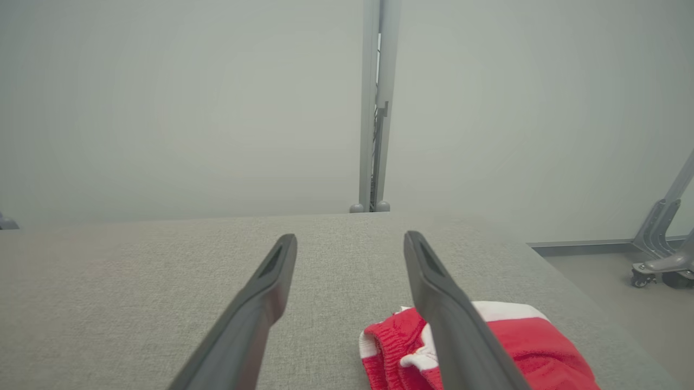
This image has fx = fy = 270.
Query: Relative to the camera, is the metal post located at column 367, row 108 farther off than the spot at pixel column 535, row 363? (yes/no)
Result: yes
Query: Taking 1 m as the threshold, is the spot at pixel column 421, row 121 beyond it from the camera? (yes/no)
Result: no
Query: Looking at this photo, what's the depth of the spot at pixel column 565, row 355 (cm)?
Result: The spot at pixel column 565, row 355 sits about 16.2 cm away.
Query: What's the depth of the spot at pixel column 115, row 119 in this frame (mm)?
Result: Roughly 590 mm from the viewpoint.
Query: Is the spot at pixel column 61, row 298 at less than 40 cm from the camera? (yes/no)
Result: yes
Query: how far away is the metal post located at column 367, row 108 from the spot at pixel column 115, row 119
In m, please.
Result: approx 0.575 m
